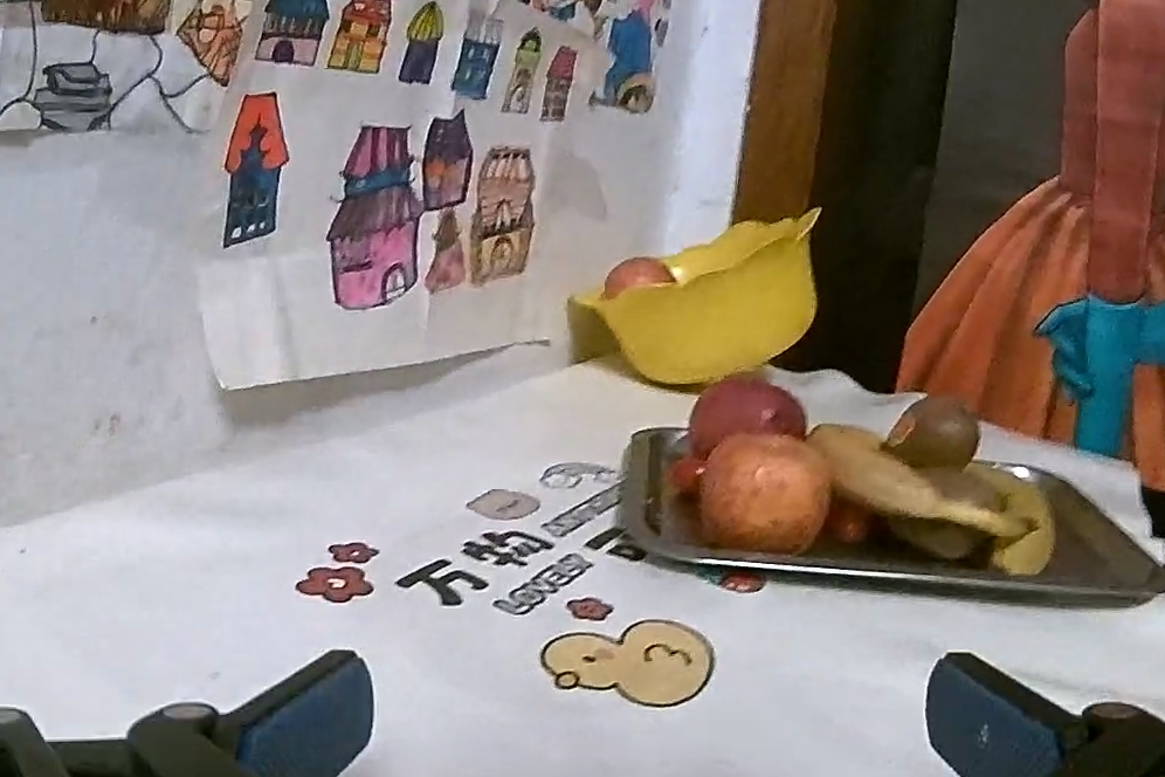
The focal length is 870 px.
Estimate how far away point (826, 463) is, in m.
0.43
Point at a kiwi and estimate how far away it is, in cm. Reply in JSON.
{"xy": [932, 434], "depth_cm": 48.9}
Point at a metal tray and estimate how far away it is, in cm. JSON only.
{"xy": [1076, 575], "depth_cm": 43.4}
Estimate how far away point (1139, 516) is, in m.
0.58
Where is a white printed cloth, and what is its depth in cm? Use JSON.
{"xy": [433, 575], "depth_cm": 36.5}
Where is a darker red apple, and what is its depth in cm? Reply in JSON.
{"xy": [745, 413], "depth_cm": 48.5}
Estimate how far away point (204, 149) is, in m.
0.37
